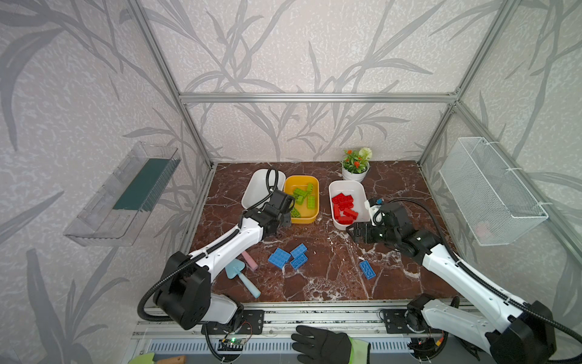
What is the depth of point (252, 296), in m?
0.797
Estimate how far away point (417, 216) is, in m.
1.021
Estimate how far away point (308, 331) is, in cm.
72.1
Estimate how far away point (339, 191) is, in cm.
108.4
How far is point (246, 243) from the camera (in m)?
0.547
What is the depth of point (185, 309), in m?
0.414
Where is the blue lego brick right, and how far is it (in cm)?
(368, 271), 84.3 cm
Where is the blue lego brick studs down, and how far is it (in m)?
(299, 260), 0.870 m
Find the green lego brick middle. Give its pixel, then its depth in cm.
(311, 204), 103.3 cm
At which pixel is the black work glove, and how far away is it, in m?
(309, 343), 0.700 m
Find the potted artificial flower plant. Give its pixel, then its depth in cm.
(355, 165), 101.7 cm
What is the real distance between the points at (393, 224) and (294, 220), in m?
0.478
